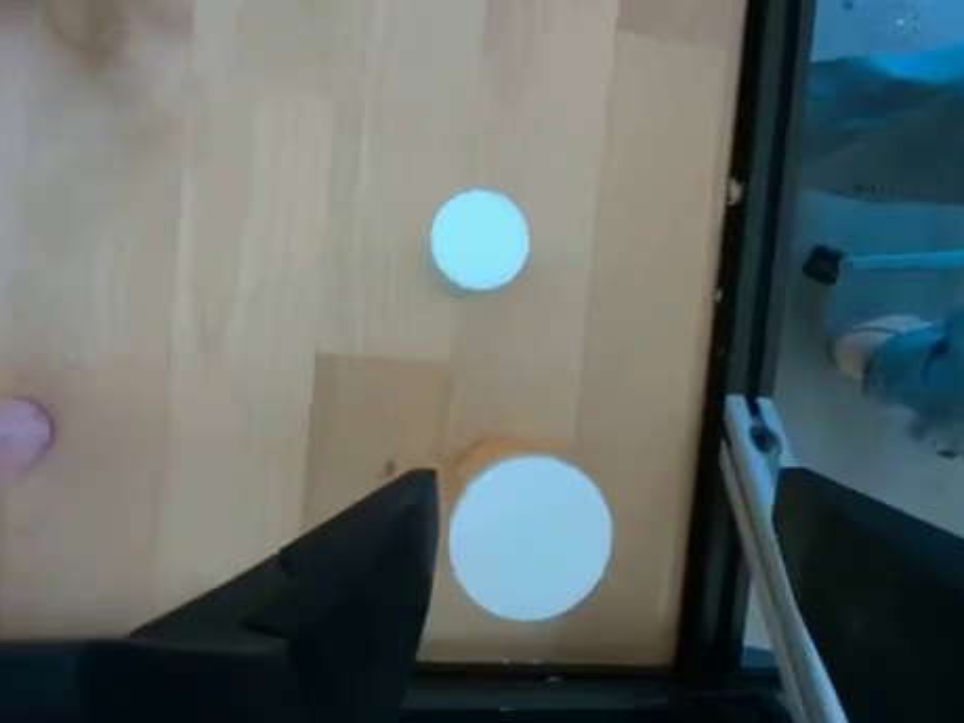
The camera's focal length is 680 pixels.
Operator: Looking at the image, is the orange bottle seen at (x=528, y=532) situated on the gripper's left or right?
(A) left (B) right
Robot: (A)
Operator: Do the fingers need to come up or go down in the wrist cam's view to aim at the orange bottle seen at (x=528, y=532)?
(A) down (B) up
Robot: (A)
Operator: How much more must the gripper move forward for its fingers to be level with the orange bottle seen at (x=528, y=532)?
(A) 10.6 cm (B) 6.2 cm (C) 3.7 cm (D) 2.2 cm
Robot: (B)
